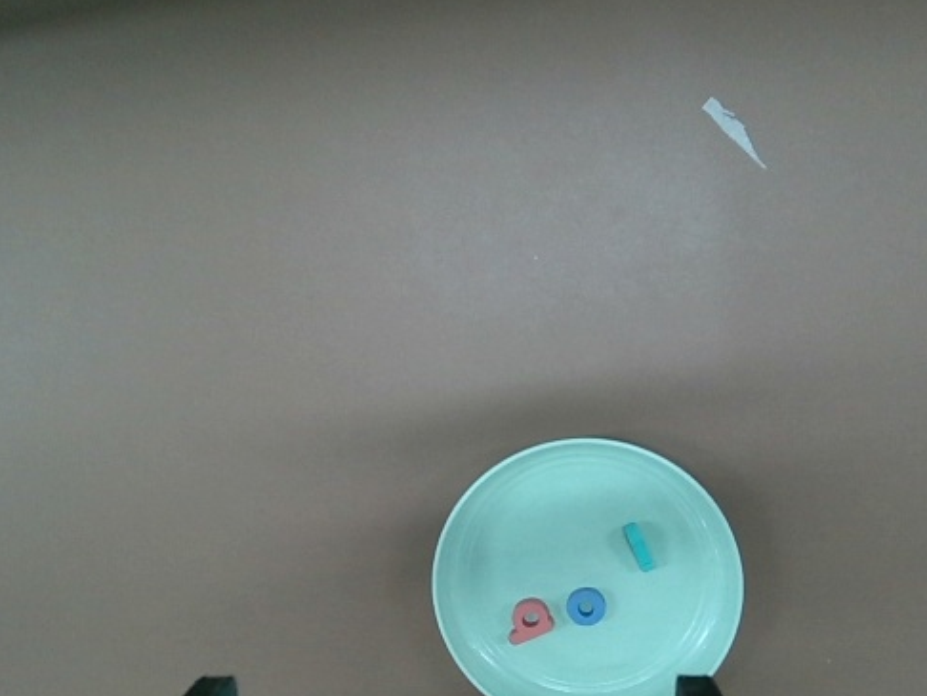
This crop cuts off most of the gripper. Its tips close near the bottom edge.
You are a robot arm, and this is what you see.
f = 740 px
please estimate depth for the green plate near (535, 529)
The estimated depth of the green plate from the camera is 49.0 centimeters.
Does the green plate lie on the left-hand or right-hand side of the gripper?
Measured against the claw, the green plate lies right.
